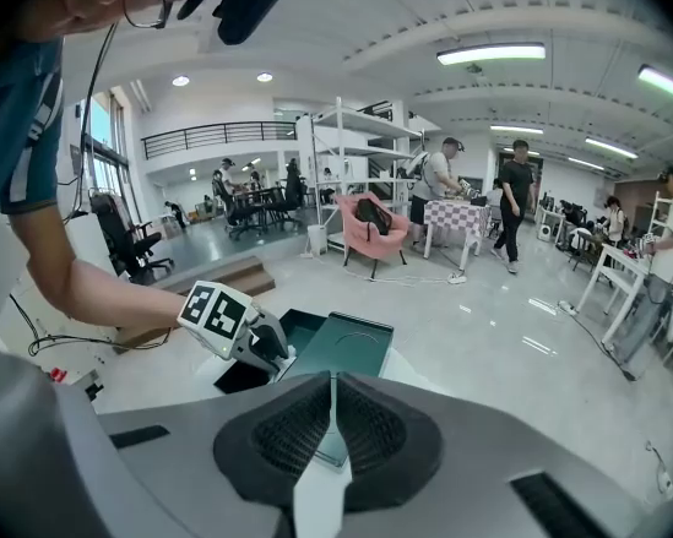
Question: Depth reading at the box near (305,326)? In metres, please.
Answer: 0.46m

Question: Need depth of pixel (182,356) from the camera. In metres, please.
Answer: 1.19m

Question: For pixel (184,145) and pixel (282,210), how much farther from the camera is the first? In metres, please.
Answer: 1.57m

